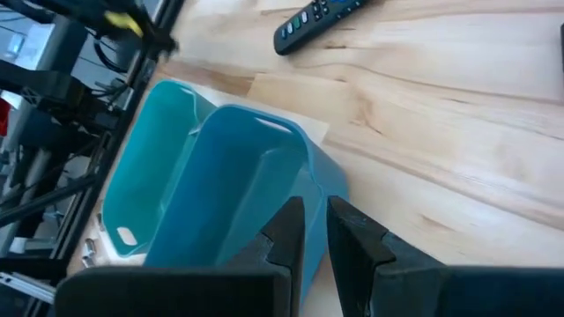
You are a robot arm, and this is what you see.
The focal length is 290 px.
Distance from the jaw tips to the remote located at (x=322, y=13) along the approach axis in inches? Roughly is fine.
approx. 9 inches

The remote located at (x=322, y=13) is to the right of the end effector, true? Answer yes or no.
yes

If I want the jaws centered on the remote located at (x=322, y=13) vertically in the wrist view, how far up or down do I go in inches? Roughly is fine.
up by 4 inches

